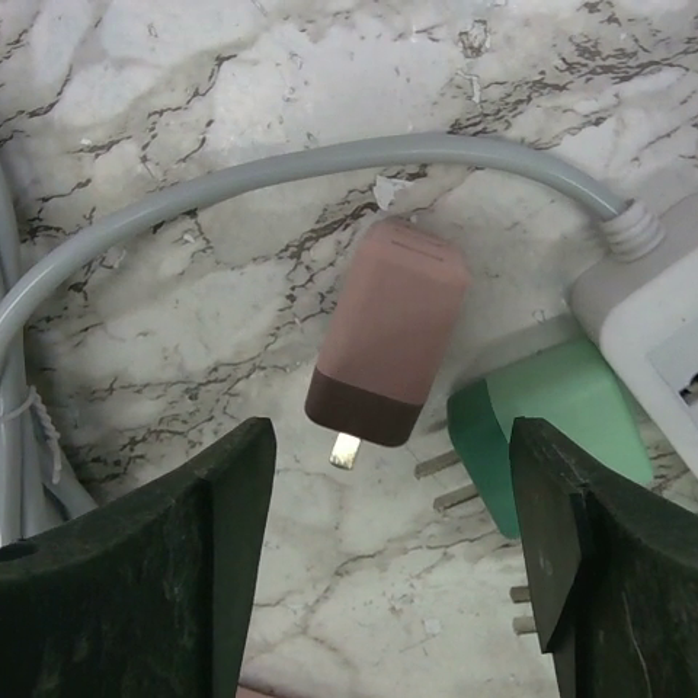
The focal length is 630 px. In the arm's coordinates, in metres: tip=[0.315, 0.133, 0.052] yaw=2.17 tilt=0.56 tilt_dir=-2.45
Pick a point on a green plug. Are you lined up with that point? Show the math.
Green plug: at (557, 386)
Going straight down, the gripper lands at: (394, 430)
Error right in the picture ≈ 0.040 m
Error up in the picture ≈ 0.005 m
Picture right, in the arm's axes = (cos(yaw), sin(yaw)) = (cos(2.17), sin(2.17)) = (-0.564, 0.826)
Picture up, in the arm's axes = (-sin(yaw), cos(yaw)) = (-0.826, -0.564)
Move = error right × picture right + error up × picture up = 0.040 × (-0.564, 0.826) + 0.005 × (-0.826, -0.564) = (-0.027, 0.030) m
Target = tip + move = (0.315, 0.133) + (-0.027, 0.030) = (0.288, 0.163) m
Length of the move = √((-0.027)² + 0.030²) = 0.040 m
Lined up (within 0.02 m)? 0.040 ≥ 0.02, so no
